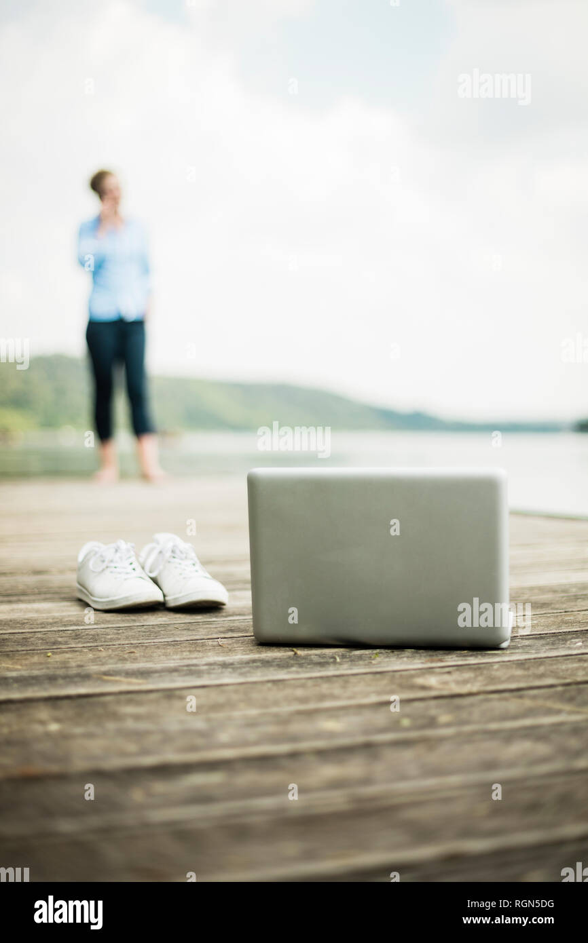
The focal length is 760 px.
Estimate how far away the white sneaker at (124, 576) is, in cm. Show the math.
Edges: (77, 594), (162, 594)
Actual size across the line of sight ~ 17.3 cm
Apparent size = 162 - 77 = 85 px
Depth = focal length * actual size / apparent size = 760 * 17.3 / 85 = 154.7 cm
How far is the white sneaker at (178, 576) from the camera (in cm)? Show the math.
Edges: (155, 534), (213, 607)
Actual size across the line of sight ~ 19.0 cm
Apparent size = sqrt((213 - 155)**2 + (607 - 534)**2) = 93 px
Depth = focal length * actual size / apparent size = 760 * 19.0 / 93 = 155.3 cm
